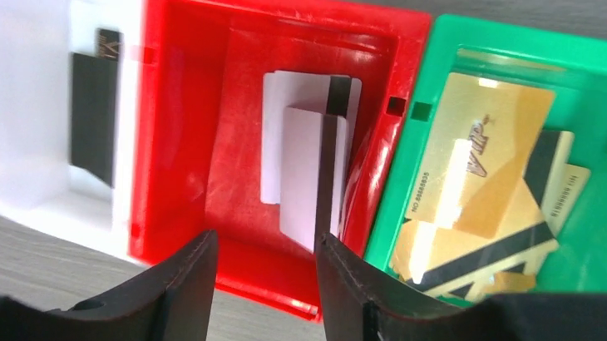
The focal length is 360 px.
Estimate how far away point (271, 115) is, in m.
0.231
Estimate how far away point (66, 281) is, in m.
0.328
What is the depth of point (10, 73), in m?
0.221
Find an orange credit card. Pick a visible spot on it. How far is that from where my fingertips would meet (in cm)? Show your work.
Where the fingertips would meet: pixel (264, 239), depth ≈ 14.9 cm
Orange credit card: pixel (492, 111), depth ≈ 19.1 cm
Ahead = object depth - fingertip depth = 19.1 - 14.9 = 4.2 cm
Right of the fingertips ≈ 12.1 cm
Down from the fingertips ≈ -6.3 cm
Straight-line distance = √(ahead² + right² + down²) = √(4.2² + 12.1² + (-6.3)²) = 14.3 cm
